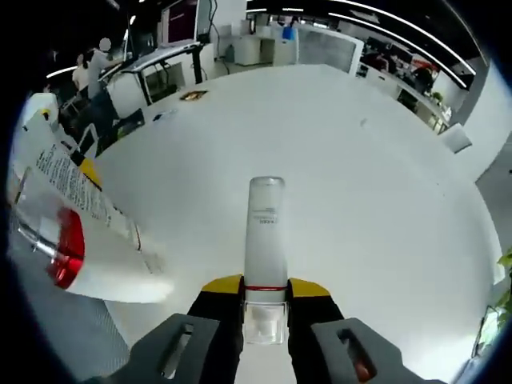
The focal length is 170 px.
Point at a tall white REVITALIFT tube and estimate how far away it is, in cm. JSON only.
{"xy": [266, 275], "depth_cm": 9.8}
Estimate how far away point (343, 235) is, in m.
0.182
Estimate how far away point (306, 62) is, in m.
0.854
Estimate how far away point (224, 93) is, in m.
0.356
